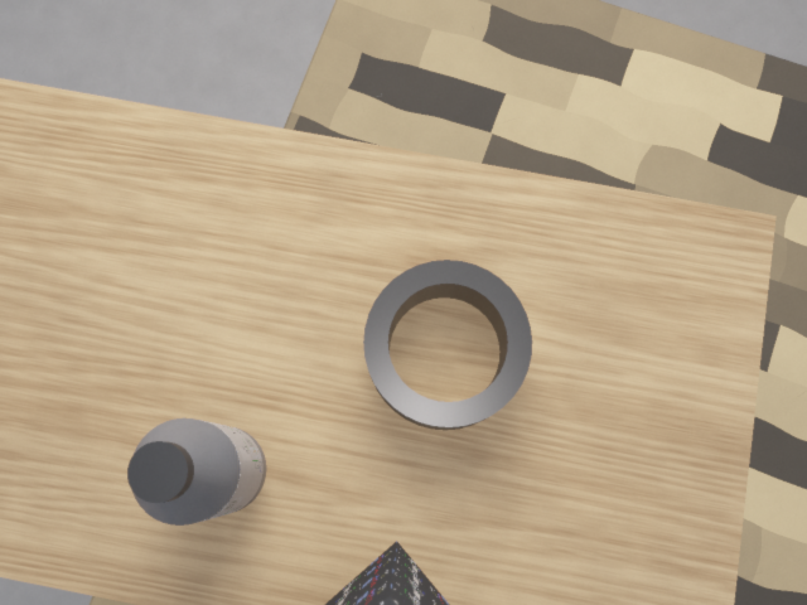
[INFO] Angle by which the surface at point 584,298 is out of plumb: 90°
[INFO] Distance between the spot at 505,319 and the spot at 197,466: 8.3 in
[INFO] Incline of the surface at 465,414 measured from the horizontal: 0°
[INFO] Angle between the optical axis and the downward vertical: 11°
